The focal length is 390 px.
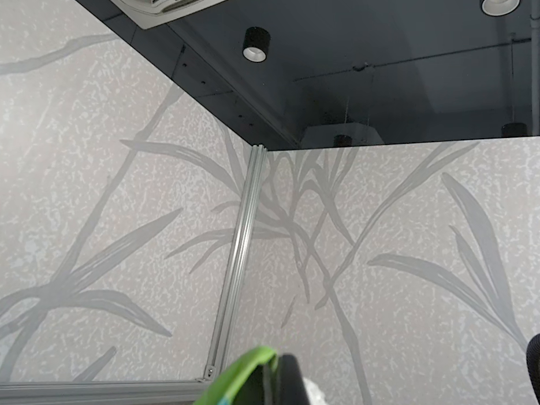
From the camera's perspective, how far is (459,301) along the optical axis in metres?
0.736

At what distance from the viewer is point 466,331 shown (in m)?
0.719

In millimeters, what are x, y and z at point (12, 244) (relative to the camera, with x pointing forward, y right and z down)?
(585, -376, 53)

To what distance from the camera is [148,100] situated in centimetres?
76.7

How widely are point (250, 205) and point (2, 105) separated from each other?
23.50 inches

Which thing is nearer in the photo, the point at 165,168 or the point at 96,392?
the point at 96,392

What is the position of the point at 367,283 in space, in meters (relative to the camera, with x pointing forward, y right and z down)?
(0.834, 0.205, 0.152)

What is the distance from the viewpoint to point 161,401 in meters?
0.794

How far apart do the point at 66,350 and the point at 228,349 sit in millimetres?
385

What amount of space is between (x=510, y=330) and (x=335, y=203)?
404 mm

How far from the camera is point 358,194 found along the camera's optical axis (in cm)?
89.8

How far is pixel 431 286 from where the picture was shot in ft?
2.517

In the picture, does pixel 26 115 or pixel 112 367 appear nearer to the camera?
pixel 26 115

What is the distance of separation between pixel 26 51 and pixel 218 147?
0.457 m

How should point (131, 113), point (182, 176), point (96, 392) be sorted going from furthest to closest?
point (182, 176) → point (131, 113) → point (96, 392)

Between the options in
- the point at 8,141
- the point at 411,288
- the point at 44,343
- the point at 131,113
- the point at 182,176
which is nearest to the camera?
the point at 8,141

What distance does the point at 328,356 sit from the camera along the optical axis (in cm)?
83.5

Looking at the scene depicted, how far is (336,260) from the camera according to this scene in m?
0.882

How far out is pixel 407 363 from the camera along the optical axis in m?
0.756

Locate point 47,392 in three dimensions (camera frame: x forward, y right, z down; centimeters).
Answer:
(60.6, -32.4, 25.3)

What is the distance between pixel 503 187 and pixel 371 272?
0.302 metres

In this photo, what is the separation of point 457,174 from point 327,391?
483 mm

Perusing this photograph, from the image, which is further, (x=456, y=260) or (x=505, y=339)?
(x=456, y=260)
